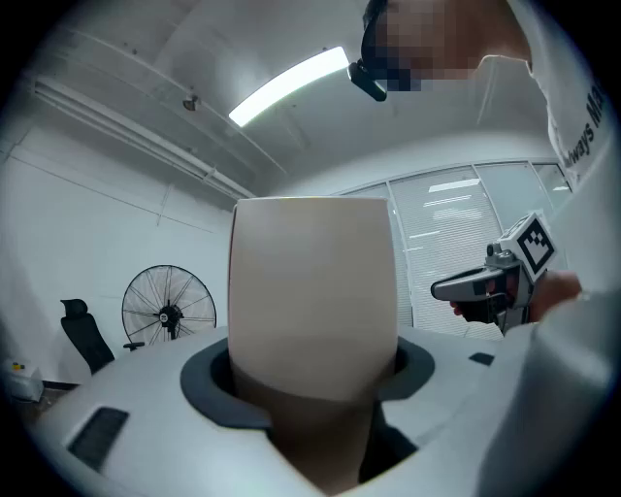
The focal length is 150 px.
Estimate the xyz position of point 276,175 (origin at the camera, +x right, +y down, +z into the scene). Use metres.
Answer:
(-0.704, -1.440, 2.728)

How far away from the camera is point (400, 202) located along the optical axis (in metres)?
1.543

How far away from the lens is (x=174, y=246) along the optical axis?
1.648 meters

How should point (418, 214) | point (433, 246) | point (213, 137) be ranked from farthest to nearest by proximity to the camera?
point (213, 137) → point (418, 214) → point (433, 246)

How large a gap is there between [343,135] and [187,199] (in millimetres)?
2871

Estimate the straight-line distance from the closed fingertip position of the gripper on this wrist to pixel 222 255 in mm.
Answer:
2715

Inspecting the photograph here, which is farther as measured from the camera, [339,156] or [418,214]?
[339,156]

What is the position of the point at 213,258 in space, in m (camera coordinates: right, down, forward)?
(-1.617, 0.198, 2.177)

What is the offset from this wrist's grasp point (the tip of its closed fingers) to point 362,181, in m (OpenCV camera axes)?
(0.685, -0.945, 1.717)

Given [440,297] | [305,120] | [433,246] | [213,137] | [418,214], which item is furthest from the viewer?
[305,120]

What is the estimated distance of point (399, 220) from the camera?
150.6cm

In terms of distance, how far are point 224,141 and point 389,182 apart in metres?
2.733

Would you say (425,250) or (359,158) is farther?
(359,158)

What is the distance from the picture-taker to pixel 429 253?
1288 mm

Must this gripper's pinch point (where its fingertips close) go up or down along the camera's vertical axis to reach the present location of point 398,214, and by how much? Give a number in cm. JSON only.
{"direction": "up", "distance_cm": 43.3}

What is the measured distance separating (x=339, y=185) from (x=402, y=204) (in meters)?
0.891

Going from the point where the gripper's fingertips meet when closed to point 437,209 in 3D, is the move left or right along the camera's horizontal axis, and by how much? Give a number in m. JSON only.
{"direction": "right", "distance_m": 1.407}

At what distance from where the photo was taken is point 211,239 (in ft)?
7.234

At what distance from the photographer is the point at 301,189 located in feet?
7.553

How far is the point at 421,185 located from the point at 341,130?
5.880 feet

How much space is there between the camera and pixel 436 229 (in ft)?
4.252

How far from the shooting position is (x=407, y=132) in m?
1.651

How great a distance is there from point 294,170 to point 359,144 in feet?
3.993

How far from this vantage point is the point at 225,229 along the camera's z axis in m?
2.503

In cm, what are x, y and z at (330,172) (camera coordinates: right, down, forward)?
(29.8, -115.6, 211.6)

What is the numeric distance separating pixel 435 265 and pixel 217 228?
3.191 m

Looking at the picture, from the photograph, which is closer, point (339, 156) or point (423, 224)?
point (423, 224)
